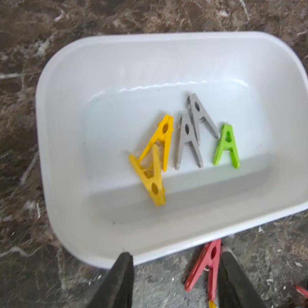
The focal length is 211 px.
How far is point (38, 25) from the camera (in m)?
0.223
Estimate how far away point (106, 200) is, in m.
0.204
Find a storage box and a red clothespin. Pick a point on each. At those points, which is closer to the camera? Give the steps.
Storage box: at (170, 36), depth: about 18.2 cm
Red clothespin: at (205, 267), depth: about 21.4 cm
Compare the depths: 18.2 < 21.4
Answer: storage box
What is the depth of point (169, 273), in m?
0.209
